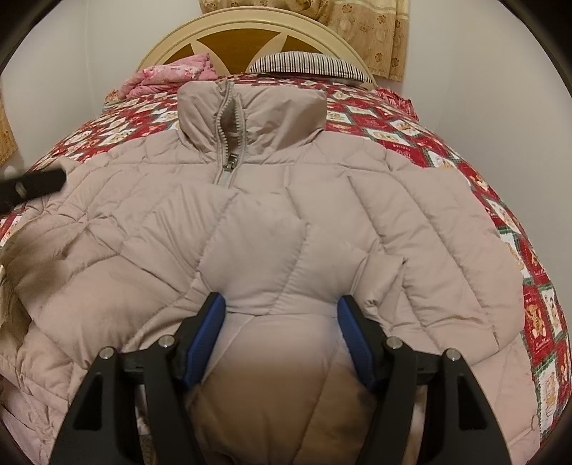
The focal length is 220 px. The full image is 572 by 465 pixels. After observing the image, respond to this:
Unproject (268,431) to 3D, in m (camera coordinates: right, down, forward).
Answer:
(-0.005, 0.074, 0.064)

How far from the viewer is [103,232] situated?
10.9 cm

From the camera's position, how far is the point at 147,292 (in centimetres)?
9.2

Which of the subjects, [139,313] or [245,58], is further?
[245,58]

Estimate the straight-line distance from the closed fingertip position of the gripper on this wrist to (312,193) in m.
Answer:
0.070

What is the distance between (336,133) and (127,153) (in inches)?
9.95

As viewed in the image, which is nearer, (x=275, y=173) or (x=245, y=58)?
(x=275, y=173)

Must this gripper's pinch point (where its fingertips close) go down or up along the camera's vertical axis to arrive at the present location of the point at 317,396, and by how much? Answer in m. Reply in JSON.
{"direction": "down", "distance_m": 0.027}

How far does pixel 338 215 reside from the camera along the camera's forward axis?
0.120 m

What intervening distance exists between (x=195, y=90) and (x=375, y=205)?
0.714ft

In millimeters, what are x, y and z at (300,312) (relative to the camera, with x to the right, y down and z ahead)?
(10, 33, 102)

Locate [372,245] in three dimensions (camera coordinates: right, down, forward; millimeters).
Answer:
(51, 1, 113)

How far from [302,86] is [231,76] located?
0.523m

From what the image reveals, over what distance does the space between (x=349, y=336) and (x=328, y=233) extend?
0.052 metres

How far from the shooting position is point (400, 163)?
0.198 m

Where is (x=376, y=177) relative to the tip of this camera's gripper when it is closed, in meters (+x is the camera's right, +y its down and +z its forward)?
(0.070, -0.086, 0.015)

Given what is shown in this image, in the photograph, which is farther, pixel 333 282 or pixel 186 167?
pixel 186 167

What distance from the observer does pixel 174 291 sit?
0.099 metres

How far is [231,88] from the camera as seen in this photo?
0.172m

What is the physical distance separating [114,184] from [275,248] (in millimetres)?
164

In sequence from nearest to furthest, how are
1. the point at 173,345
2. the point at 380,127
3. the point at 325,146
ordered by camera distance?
1. the point at 173,345
2. the point at 325,146
3. the point at 380,127

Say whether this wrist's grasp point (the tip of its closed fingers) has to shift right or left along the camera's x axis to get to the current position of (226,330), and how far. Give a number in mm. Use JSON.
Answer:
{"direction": "left", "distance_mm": 26}

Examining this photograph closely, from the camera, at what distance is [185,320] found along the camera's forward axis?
82mm

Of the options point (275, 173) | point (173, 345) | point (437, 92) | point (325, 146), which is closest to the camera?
point (173, 345)

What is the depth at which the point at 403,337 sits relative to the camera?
0.087m

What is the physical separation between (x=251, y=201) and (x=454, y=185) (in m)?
0.183

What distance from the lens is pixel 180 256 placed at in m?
0.104
